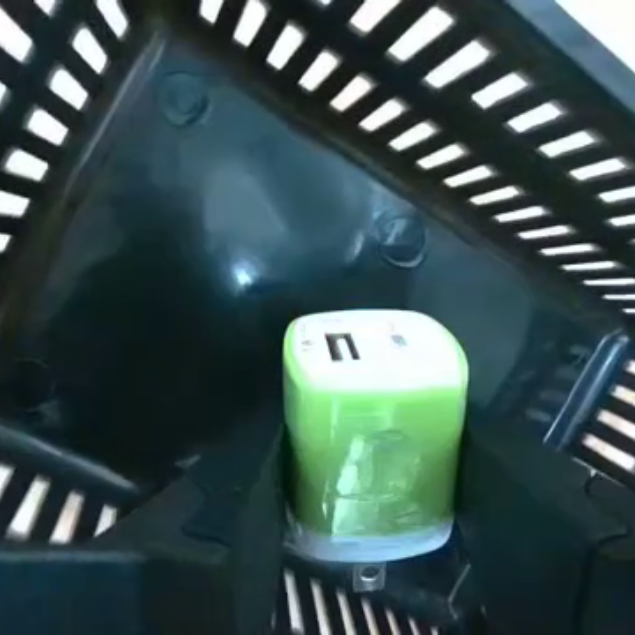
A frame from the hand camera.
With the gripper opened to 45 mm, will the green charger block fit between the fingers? Yes
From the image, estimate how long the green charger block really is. 41 mm
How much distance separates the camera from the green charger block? 84 mm
